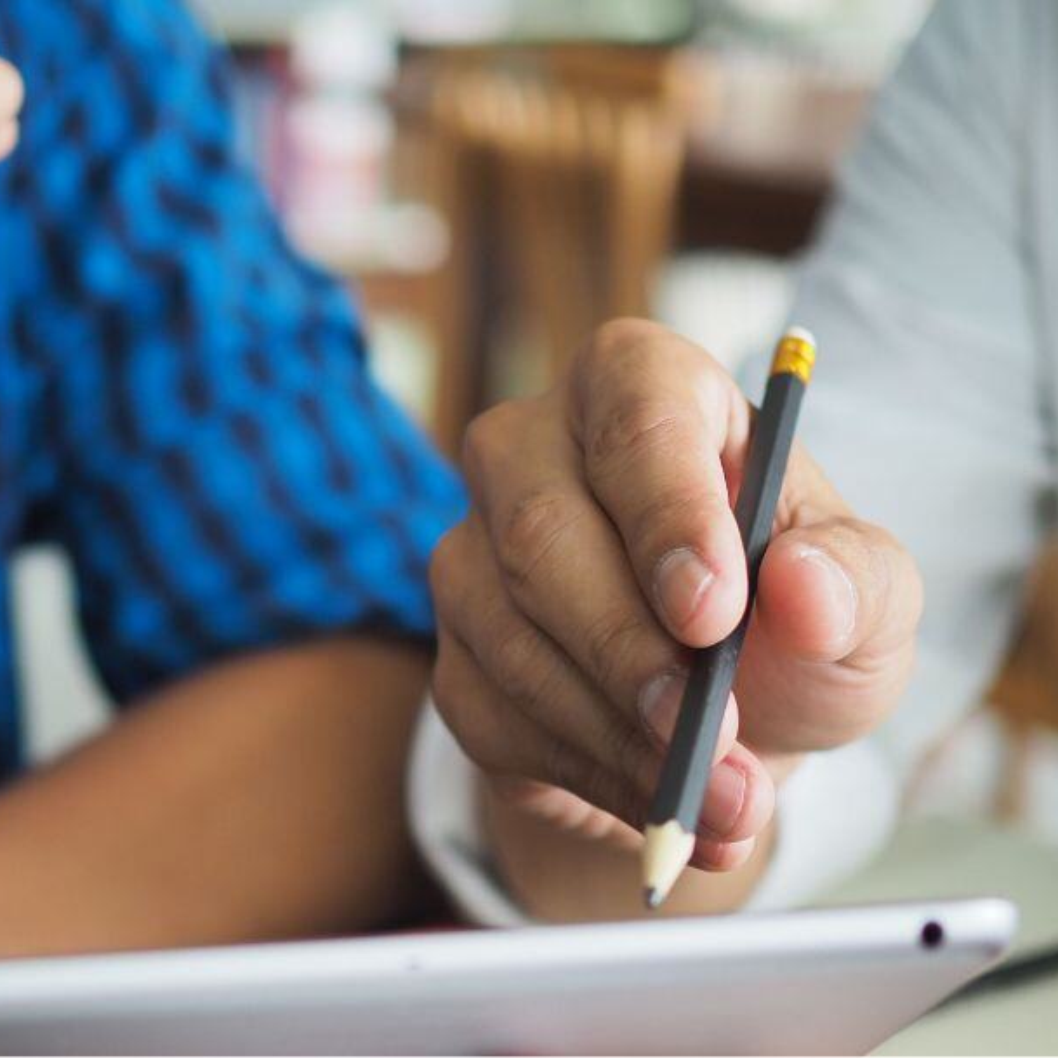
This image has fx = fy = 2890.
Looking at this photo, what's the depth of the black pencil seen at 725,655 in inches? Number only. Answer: 23.1
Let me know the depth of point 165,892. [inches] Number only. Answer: 33.5
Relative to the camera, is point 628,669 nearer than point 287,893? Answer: yes
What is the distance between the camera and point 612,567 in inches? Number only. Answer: 24.7
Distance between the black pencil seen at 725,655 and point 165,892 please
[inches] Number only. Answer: 11.8
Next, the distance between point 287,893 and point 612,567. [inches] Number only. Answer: 10.6
